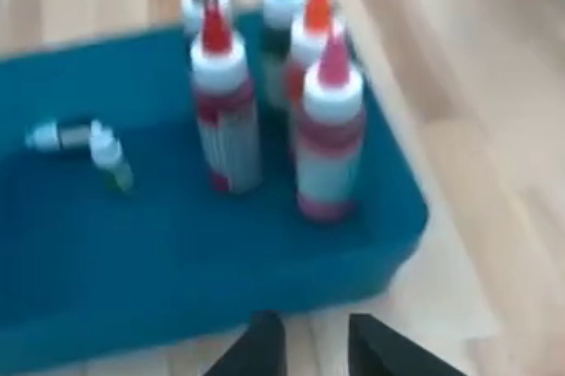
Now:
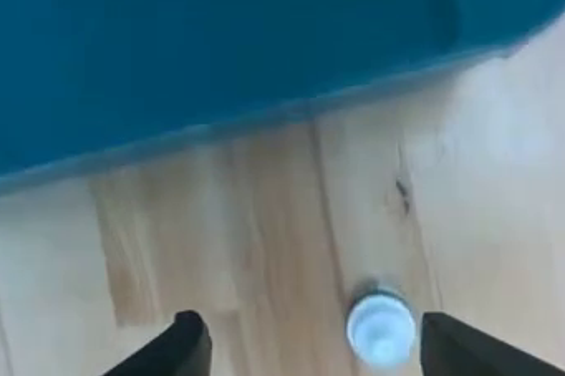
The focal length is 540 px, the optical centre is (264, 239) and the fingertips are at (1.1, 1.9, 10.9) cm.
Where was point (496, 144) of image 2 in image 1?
[415, 328]
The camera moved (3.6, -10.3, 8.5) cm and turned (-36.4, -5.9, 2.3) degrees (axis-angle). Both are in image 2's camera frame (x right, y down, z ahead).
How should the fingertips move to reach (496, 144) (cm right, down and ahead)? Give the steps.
In image 1: (415, 328)
Lens distortion: small
With the camera's turn undone = (415, 328) rotated by (36.4, 5.9, -2.3) degrees = (496, -50)
Parallax in y = -50 - 144 = -194 px
Pixels from centre = -50 - 239 = -289 px
Depth = (focal length * move down - pixels from centre * move ahead) / parallax = (540 * (-10.3) - (-289) * 8.5) / (-194) = (-5562 - (-2456.5)) / (-194) = -3105.5 / (-194) = 16.0 cm
Right of the camera = (x - centre x) * depth / focal length = (496 - 264) * 16.0 / 540 = 6.9 cm
Down from the camera = (y - centre y) * depth / focal length = (144 - 239) * 16.0 / 540 = -2.8 cm
Offset = (right, down, depth) - fingertips = (6.9, -2.8, 16.0) - (1.1, 1.9, 10.9) = (5.8, -4.7, 5.1) cm
Between the fingers? no
